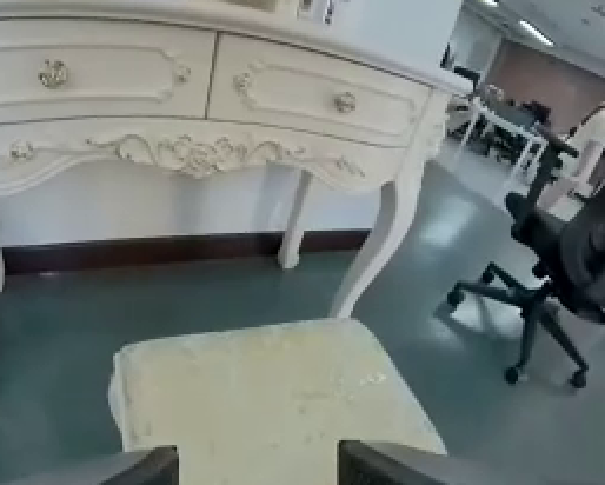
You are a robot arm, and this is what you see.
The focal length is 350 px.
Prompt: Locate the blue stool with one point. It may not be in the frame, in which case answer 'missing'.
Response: missing

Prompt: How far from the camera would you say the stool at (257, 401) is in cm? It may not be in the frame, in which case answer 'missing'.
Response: It's about 38.6 cm away.

